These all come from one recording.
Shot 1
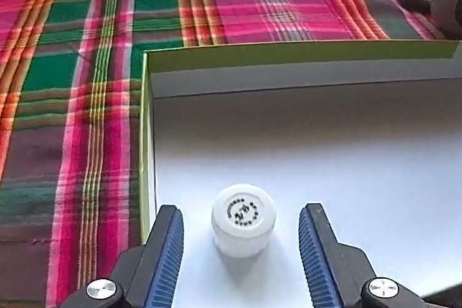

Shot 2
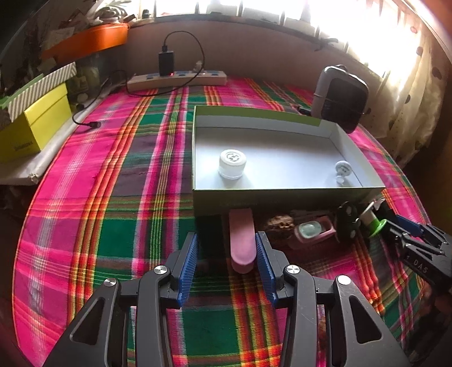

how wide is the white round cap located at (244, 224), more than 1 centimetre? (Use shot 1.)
yes
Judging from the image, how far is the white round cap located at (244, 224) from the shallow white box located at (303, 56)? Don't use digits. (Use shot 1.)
eleven centimetres
